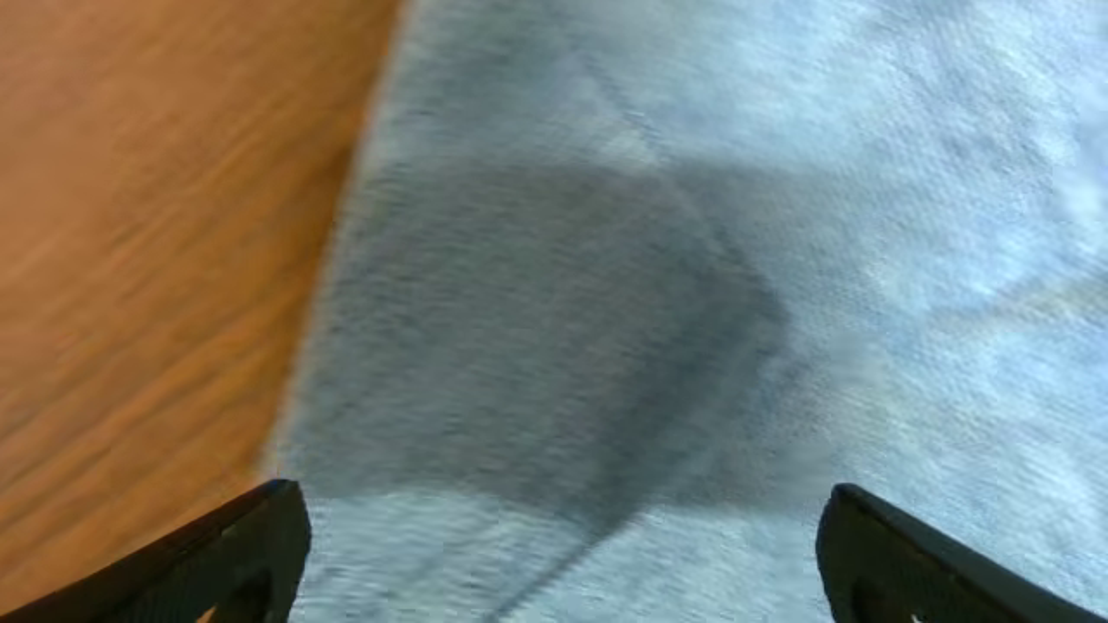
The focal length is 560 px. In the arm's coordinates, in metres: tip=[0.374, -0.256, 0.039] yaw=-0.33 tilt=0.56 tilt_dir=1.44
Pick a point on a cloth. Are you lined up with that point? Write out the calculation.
Cloth: at (714, 291)
Spot straight below the gripper: (576, 461)
Gap right in the picture ≈ 0.035 m
Gap up in the picture ≈ 0.044 m
Picture right, in the arm's axes = (cos(yaw), sin(yaw)) = (cos(-0.33), sin(-0.33)) = (0.946, -0.324)
Picture up, in the arm's axes = (-sin(yaw), cos(yaw)) = (0.324, 0.946)
Move = gap right * picture right + gap up * picture up = 0.035 * (0.946, -0.324) + 0.044 * (0.324, 0.946) = (0.047, 0.030) m
Goal = tip + move = (0.374, -0.256) + (0.047, 0.030) = (0.421, -0.226) m
Length of the move = sqrt(0.047^2 + 0.030^2) = 0.056 m
Lined up (within 0.02 m)? 0.056 >= 0.02, so no
